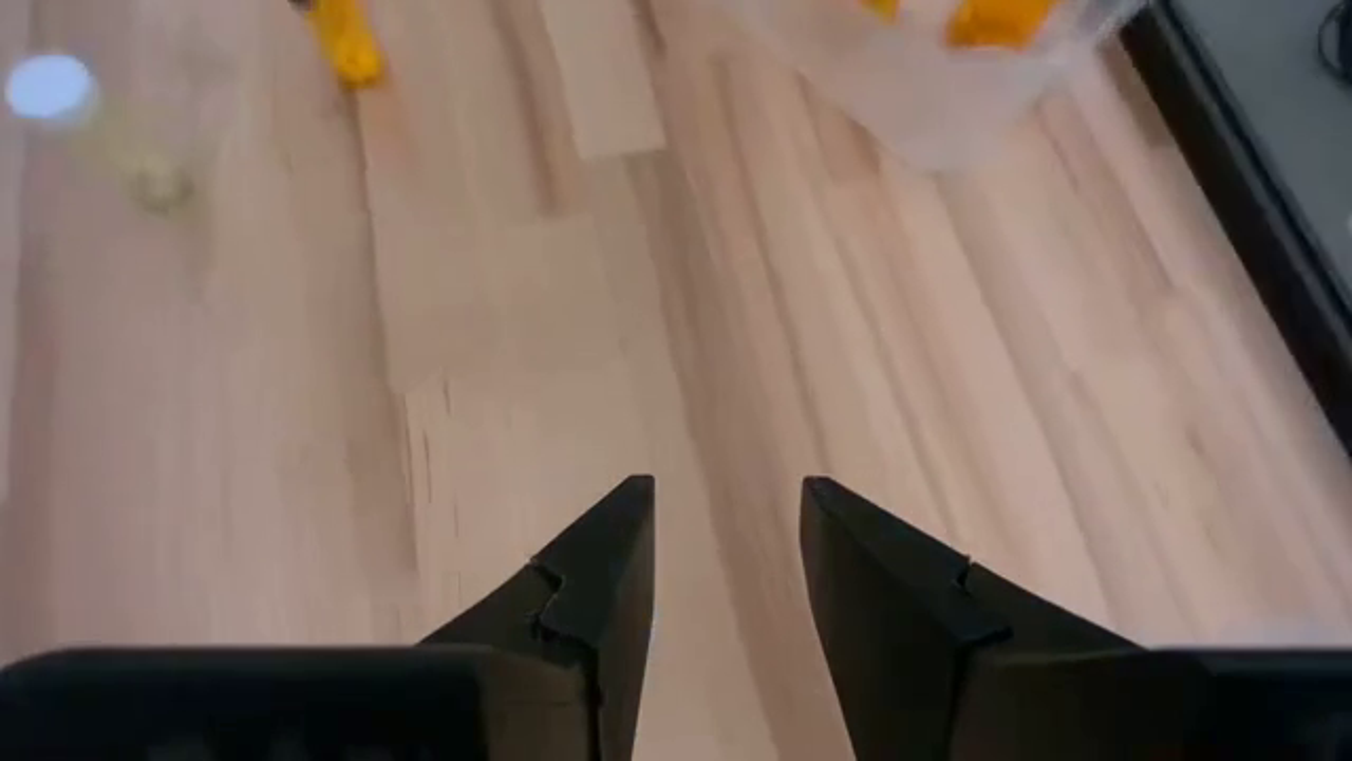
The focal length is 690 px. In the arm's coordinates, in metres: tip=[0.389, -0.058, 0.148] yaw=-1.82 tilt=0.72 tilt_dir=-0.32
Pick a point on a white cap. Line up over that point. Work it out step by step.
White cap: at (53, 85)
Going straight down, the gripper lands at: (677, 582)
Error right in the picture ≈ -0.217 m
Error up in the picture ≈ 0.155 m
Picture right, in the arm's axes = (cos(yaw), sin(yaw)) = (cos(-1.82), sin(-1.82)) = (-0.247, -0.969)
Picture up, in the arm's axes = (-sin(yaw), cos(yaw)) = (0.969, -0.247)
Move = error right × picture right + error up × picture up = -0.217 × (-0.247, -0.969) + 0.155 × (0.969, -0.247) = (0.204, 0.172) m
New position = tip + move = (0.389, -0.058) + (0.204, 0.172) = (0.593, 0.114) m
Length of the move = √(0.204² + 0.172²) = 0.267 m
Lined up already (within 0.02 m)? 0.267 ≥ 0.02, so no
